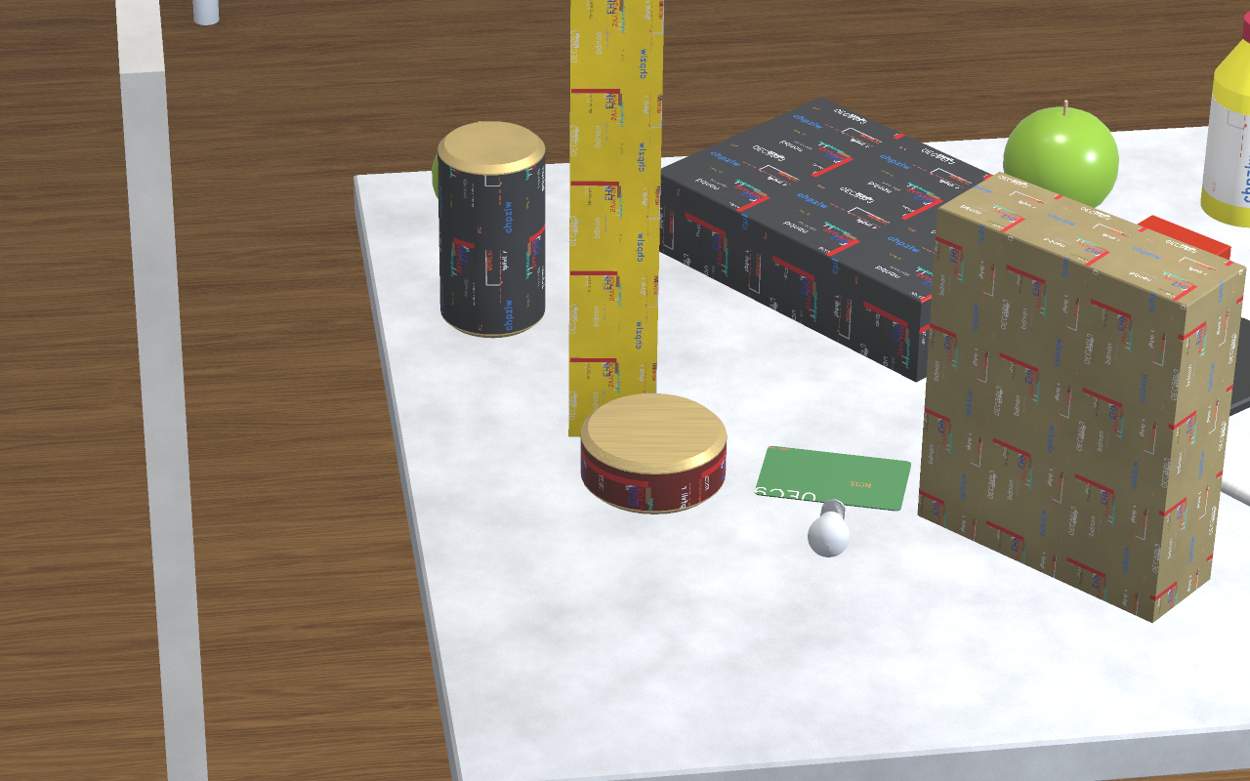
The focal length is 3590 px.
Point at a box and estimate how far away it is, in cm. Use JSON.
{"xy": [1078, 392], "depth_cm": 195.3}
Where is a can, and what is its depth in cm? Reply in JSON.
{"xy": [491, 228], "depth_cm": 219.6}
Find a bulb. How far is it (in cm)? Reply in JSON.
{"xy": [829, 530], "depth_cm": 202.2}
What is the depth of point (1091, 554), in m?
1.994
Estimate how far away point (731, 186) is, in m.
2.294
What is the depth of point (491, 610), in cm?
198.7
